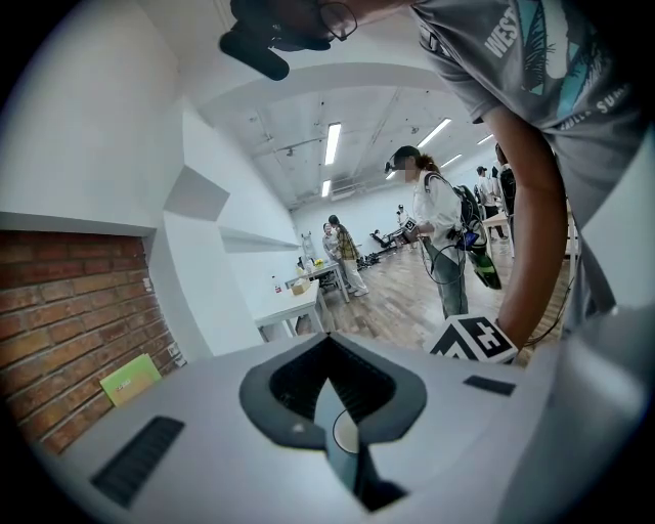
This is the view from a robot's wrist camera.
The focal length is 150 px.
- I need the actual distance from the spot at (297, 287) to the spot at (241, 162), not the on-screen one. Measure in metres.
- 1.859 metres
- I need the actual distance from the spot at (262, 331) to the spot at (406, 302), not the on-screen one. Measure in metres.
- 1.856 metres
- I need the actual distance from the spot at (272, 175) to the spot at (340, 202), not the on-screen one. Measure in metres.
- 2.663 metres
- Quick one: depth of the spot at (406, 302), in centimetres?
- 199.5 centimetres
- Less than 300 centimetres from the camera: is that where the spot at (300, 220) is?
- no
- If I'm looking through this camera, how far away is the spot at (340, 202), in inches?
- 205.3 inches
